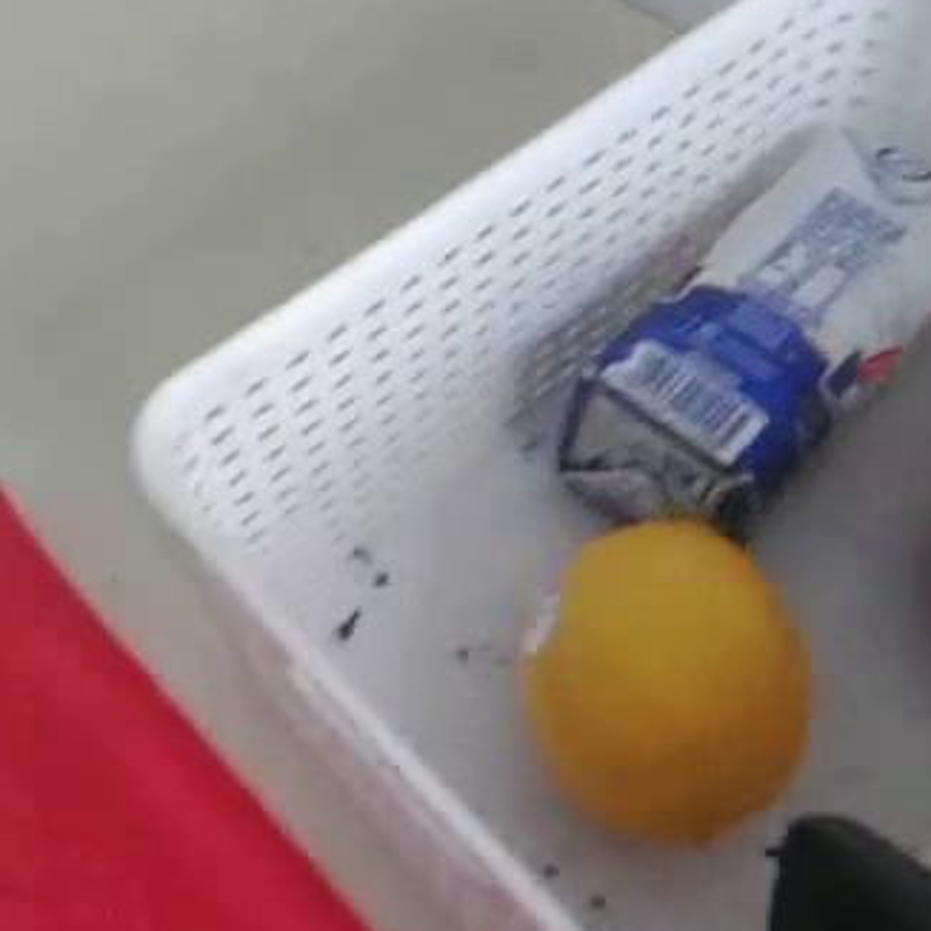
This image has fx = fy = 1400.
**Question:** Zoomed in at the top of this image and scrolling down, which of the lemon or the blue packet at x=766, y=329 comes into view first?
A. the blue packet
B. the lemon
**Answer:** A.

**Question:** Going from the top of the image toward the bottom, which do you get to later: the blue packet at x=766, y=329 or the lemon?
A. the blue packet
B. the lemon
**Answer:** B.

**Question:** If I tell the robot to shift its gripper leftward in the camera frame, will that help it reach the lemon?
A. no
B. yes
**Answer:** A.

